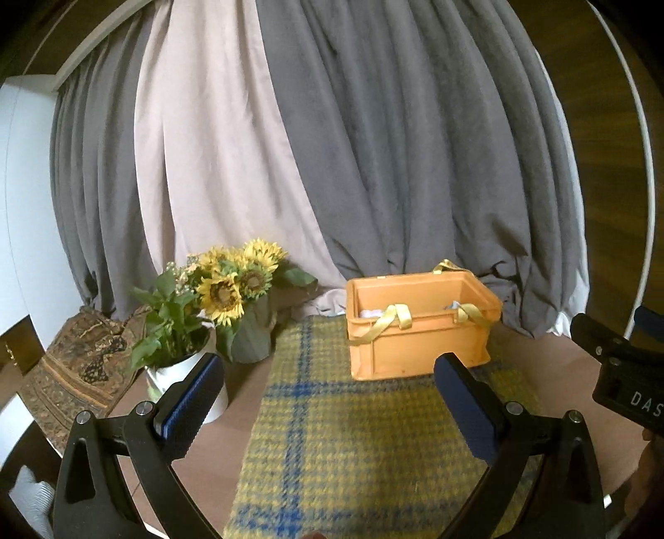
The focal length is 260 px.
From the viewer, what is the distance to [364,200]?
1.772 ft

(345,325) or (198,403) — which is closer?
(198,403)

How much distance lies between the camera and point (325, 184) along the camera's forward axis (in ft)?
1.790

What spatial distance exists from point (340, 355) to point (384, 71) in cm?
67.1

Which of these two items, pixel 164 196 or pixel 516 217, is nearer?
pixel 516 217

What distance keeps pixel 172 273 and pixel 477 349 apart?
1.944 ft

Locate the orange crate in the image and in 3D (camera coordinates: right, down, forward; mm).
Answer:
(415, 348), at (158, 122, 434)

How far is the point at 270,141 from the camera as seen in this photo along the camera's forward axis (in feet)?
1.804

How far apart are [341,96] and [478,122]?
0.305m

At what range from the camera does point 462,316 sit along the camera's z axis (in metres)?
0.381

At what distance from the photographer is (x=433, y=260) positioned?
58.0 centimetres

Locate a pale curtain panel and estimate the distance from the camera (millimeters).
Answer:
[199, 166], 521 millimeters

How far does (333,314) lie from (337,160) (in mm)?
408

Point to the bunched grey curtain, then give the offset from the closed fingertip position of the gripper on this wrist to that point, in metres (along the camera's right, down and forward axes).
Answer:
[415,145], offset (0.188, -0.328, 0.340)

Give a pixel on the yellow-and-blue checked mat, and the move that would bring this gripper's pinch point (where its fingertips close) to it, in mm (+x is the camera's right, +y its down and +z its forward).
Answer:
(353, 448), offset (37, 213, 189)

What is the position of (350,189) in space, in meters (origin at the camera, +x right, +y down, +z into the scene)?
(0.048, -0.201, 0.529)

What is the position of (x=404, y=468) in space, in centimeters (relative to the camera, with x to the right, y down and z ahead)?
(10.5, 25.8, 27.2)

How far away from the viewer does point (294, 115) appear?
1.647ft

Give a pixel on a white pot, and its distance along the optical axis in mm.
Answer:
[169, 377], 315 mm

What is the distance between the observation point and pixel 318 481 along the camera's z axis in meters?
0.269

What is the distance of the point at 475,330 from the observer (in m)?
0.410

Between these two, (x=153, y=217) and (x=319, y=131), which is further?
(x=153, y=217)
